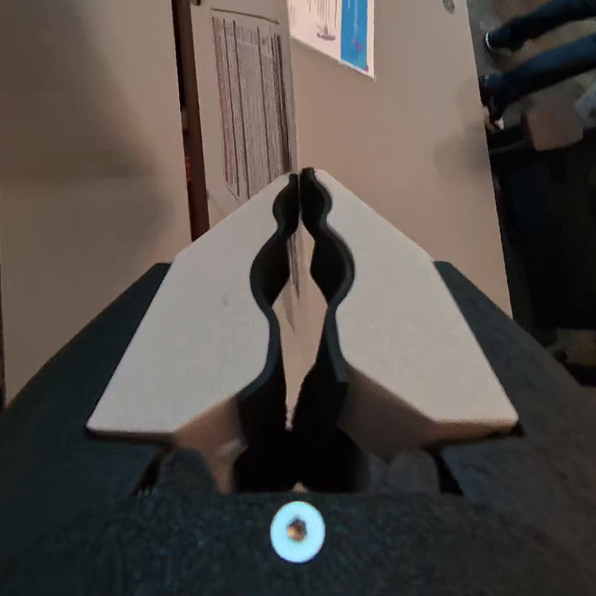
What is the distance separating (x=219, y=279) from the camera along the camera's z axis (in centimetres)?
9.2

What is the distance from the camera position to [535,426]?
6.8 cm

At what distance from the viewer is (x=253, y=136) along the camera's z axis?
0.186 metres

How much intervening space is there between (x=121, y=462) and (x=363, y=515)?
0.033 metres

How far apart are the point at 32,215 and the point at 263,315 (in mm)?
350

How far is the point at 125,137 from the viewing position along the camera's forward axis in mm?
397

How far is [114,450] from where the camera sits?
66 millimetres

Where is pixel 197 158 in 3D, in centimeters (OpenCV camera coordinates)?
(-10.3, -14.6, 44.1)

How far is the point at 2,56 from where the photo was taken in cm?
33.8

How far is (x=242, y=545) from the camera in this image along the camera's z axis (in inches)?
2.11

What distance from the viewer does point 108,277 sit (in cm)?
39.3

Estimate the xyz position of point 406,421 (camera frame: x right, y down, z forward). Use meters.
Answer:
(0.016, 0.017, 0.069)

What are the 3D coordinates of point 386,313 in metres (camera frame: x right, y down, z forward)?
(0.017, 0.002, 0.085)

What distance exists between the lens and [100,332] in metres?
0.082
